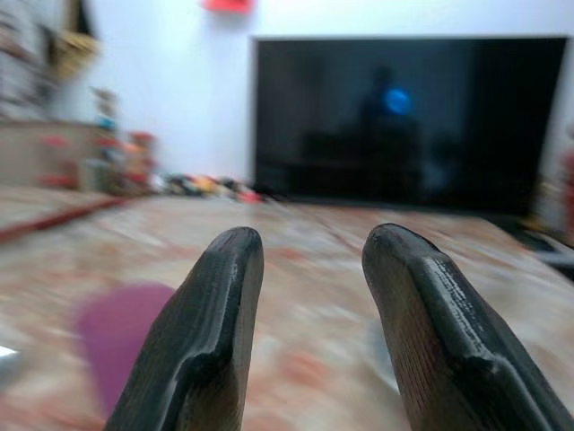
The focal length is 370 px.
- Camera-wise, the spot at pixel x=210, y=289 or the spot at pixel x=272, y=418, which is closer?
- The spot at pixel x=210, y=289.
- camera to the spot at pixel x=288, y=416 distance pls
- Approximately 27.4 cm.
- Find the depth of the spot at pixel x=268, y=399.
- Approximately 28.9 cm.
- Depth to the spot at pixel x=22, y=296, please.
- Approximately 43.8 cm.
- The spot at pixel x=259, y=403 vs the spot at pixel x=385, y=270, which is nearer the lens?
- The spot at pixel x=385, y=270.
